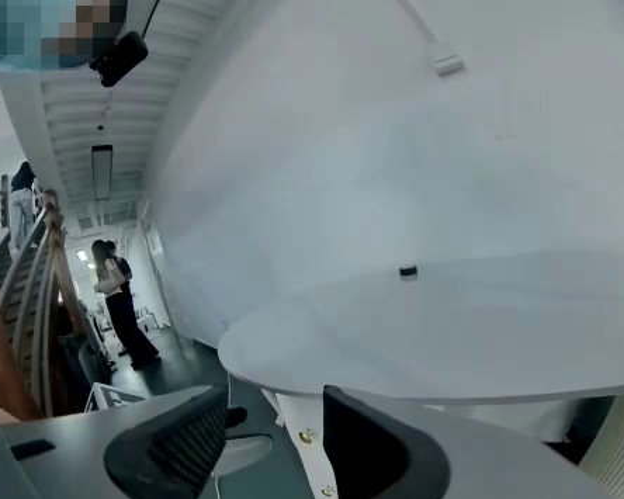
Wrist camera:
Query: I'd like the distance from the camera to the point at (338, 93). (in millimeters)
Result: 731 mm
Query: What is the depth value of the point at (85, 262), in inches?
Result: 115.0 in
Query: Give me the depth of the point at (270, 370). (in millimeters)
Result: 257 mm
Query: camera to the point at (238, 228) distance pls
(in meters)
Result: 1.237 m
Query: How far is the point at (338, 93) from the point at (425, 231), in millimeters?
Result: 580 mm
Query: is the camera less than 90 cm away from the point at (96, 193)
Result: no
